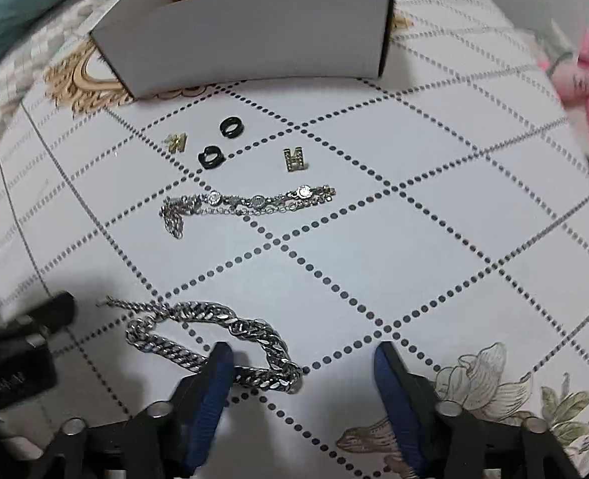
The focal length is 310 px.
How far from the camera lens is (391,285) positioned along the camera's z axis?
0.13m

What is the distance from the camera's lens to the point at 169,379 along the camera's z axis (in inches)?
4.96

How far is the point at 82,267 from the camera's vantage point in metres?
0.15

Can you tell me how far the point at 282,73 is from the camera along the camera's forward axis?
179 millimetres

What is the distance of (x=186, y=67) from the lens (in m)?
0.17

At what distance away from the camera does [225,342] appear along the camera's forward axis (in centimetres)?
11.9

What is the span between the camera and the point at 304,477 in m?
0.10

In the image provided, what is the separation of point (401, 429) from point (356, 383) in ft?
0.15

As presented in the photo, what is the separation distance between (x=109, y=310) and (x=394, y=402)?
143mm

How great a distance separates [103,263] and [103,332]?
39mm

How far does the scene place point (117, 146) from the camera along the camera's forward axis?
0.18 meters

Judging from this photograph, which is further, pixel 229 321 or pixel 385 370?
pixel 229 321

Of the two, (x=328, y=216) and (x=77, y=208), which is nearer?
(x=328, y=216)

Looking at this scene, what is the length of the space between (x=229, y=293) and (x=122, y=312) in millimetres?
61

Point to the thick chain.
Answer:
(210, 336)

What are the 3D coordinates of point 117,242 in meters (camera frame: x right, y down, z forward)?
(-0.100, -0.001, 0.154)

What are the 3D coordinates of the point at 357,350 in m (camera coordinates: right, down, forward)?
(0.027, 0.047, 0.124)

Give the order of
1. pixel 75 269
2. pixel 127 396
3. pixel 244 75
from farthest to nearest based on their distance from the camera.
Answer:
pixel 244 75, pixel 75 269, pixel 127 396
